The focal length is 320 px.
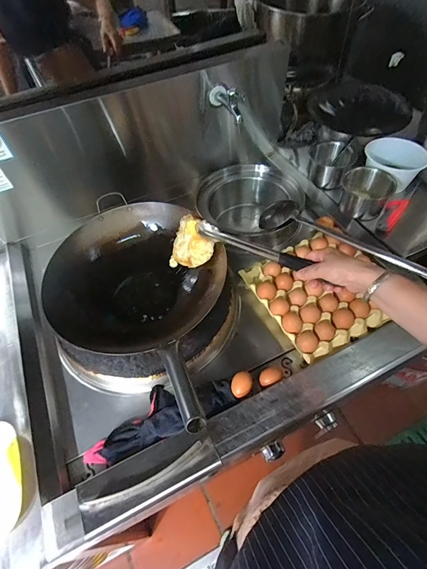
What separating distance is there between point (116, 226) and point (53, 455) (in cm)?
50.3

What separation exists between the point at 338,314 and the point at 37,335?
0.686m

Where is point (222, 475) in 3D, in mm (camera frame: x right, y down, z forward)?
(33, 701, 1180)

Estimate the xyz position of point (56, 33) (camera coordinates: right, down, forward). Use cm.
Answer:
(-68.0, -108.9, 139.8)

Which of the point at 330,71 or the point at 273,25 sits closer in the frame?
the point at 330,71

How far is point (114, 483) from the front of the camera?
0.536 metres

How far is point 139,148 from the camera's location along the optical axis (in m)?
1.236

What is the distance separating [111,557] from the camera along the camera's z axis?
1083 millimetres

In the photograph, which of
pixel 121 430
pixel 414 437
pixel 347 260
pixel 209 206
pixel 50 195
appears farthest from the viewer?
pixel 414 437

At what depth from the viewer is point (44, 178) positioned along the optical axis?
41.35 inches

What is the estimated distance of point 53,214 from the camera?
3.531ft

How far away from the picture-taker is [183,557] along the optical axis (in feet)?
3.600

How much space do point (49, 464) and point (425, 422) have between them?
4.572 feet

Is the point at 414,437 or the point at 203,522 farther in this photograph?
the point at 414,437

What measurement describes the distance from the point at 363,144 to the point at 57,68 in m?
1.408

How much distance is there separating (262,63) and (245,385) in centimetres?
108.2

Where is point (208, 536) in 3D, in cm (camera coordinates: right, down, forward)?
(-1.7, 87.8, 112.2)

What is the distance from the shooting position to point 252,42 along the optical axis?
1089 mm

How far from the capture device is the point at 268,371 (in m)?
0.666

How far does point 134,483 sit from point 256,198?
2.647 ft

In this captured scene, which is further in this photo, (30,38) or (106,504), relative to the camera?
(30,38)

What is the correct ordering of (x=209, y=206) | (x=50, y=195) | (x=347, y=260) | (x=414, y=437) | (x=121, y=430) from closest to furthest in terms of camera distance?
(x=347, y=260), (x=121, y=430), (x=209, y=206), (x=50, y=195), (x=414, y=437)

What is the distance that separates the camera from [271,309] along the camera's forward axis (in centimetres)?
73.2
